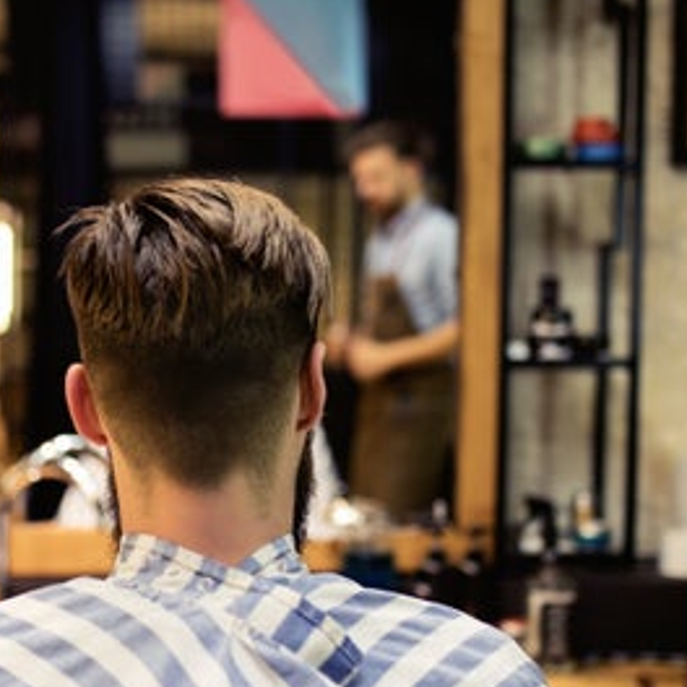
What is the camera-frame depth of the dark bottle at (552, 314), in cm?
318.0
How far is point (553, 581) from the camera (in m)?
3.018
